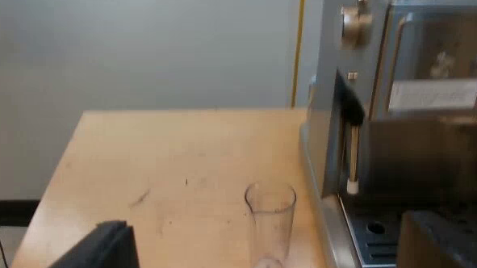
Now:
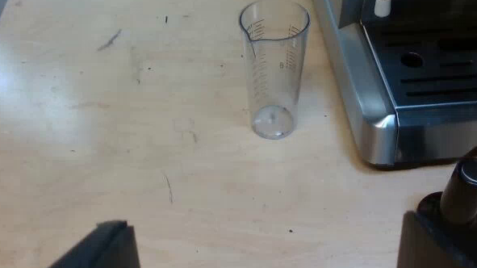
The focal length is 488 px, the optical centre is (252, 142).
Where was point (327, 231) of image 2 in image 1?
out of view
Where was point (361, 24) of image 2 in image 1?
[339, 196]
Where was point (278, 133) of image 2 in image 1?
out of view
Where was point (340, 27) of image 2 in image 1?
[322, 197]
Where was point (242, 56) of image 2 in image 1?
[245, 214]
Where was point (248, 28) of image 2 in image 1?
[251, 202]
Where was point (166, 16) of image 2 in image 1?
[186, 179]
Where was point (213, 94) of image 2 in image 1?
[220, 246]
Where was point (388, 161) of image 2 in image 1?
out of view
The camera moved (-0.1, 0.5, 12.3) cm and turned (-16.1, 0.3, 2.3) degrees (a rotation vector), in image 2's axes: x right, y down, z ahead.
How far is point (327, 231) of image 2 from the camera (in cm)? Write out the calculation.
Match in image 1: out of view, so can't triangulate
Depth by eye: about 37.1 cm
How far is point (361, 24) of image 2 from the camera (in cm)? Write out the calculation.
Match in image 1: (339, 196)
Lens distortion: small
Corrected for the turn = (339, 196) rotated by (16.1, -0.3, -2.3) degrees = (337, 54)
Shift in y = 54 - 24 = 30 px
Pixels from centre = 54 - 142 = -88 px
Depth = (focal length * move down - pixels from centre * move ahead) / shift = (488 * 0.5 - (-88) * 12.3) / 30 = (244 - (-1082.4)) / 30 = 1326.4 / 30 = 44.2 cm
